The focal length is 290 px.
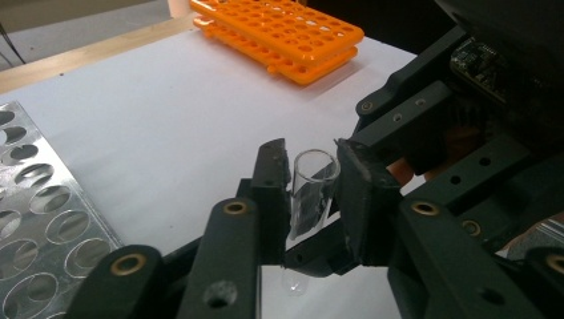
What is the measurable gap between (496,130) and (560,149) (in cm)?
1.9

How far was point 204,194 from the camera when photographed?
250mm

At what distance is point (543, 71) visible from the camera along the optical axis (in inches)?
3.52

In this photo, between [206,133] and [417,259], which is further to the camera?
[206,133]

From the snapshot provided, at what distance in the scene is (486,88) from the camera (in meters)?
0.102

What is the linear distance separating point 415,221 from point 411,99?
7.5cm

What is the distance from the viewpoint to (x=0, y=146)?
0.177 m

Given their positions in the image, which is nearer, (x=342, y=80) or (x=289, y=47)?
(x=289, y=47)

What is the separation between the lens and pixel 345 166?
96 millimetres

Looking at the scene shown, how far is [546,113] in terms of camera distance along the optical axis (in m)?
0.088

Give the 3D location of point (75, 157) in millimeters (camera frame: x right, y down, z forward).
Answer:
(-196, -2, 271)

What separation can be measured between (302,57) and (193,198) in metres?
0.202

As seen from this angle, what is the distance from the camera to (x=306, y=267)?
10.8 centimetres

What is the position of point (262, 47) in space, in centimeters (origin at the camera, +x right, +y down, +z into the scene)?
(-2.6, -15.3, 39.0)

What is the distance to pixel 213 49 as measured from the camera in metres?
0.429

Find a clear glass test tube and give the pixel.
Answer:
[313,190]

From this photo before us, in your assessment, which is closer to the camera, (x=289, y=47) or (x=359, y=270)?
(x=359, y=270)

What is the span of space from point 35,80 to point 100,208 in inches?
10.97
